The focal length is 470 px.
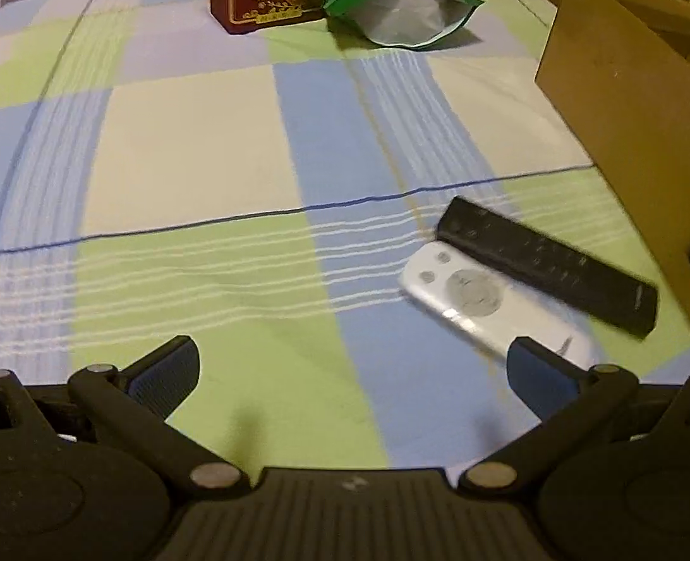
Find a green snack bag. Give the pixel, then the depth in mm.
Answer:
(397, 3), 370 mm

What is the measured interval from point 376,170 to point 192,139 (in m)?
0.130

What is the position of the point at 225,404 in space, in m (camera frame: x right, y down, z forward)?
(-0.054, 0.057, 0.207)

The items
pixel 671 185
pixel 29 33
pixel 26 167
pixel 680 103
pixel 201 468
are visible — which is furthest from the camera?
pixel 29 33

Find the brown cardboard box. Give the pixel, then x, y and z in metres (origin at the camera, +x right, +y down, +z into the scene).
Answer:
[675,145], at (0.215, -0.081, 0.241)

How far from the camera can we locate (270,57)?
0.371 metres

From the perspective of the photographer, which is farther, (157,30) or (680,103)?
(157,30)

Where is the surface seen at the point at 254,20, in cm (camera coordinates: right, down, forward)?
(-8.6, -24.0, 38.6)

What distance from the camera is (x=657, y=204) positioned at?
26.9 cm

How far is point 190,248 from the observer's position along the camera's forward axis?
255 mm

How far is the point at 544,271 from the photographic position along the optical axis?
0.251 m

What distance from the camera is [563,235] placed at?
28.7 cm

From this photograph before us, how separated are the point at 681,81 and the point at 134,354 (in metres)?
0.353

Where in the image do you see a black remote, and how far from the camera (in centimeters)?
(549, 267), 25.2 centimeters

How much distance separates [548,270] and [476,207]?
0.195ft

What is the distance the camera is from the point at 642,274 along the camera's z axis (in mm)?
274

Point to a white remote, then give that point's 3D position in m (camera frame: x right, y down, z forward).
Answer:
(483, 307), at (0.070, 0.014, 0.234)

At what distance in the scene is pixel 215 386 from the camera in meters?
0.211

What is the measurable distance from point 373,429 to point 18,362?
18.3 cm

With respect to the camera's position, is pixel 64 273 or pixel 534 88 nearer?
pixel 64 273

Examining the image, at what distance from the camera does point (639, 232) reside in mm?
292
